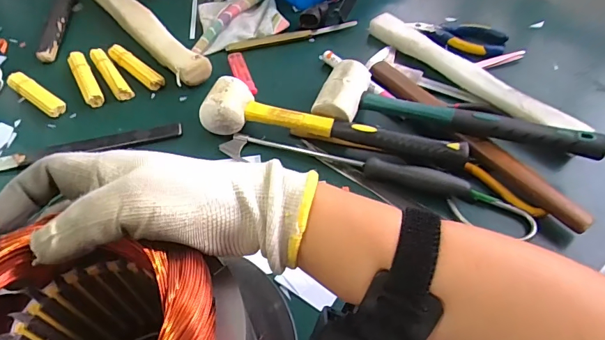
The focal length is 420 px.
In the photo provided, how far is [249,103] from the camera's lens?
0.47 metres

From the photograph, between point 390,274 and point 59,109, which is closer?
point 390,274

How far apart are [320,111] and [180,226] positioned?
286 millimetres

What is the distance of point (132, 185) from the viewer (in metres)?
0.19

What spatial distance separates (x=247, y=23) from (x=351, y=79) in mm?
214

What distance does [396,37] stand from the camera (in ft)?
1.82

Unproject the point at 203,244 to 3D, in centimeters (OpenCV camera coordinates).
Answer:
(-4.9, 3.7, 20.6)

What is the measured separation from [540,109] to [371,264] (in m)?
0.35

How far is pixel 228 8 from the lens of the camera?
591 mm

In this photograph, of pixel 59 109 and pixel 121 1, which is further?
pixel 121 1

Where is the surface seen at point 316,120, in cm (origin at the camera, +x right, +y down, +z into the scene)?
(1.5, -5.4, 44.8)

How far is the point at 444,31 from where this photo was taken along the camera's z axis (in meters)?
0.57

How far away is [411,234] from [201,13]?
0.53 metres

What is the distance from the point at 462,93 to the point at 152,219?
422mm

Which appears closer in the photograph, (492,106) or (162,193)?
(162,193)

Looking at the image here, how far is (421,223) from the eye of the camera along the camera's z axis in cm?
20.9

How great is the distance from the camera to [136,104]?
52.1cm

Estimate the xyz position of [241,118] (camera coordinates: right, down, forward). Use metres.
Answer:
(-0.066, -0.057, 0.454)

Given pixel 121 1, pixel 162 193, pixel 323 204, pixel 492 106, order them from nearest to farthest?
pixel 162 193
pixel 323 204
pixel 492 106
pixel 121 1

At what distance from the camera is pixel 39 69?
0.57m

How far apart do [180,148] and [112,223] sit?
28.4 cm

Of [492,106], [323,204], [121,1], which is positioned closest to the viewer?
[323,204]

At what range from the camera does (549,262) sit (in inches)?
7.75
